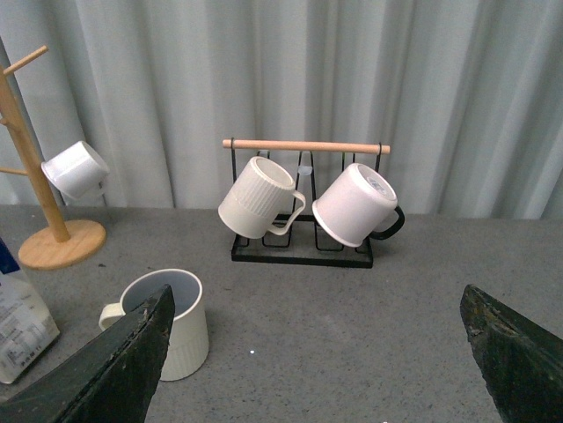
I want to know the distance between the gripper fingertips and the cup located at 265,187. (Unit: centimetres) 38.2
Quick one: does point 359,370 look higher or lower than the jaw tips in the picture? lower
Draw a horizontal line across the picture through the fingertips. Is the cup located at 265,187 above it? yes
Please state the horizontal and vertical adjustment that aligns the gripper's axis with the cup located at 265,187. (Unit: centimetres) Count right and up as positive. -3.2, -13.5
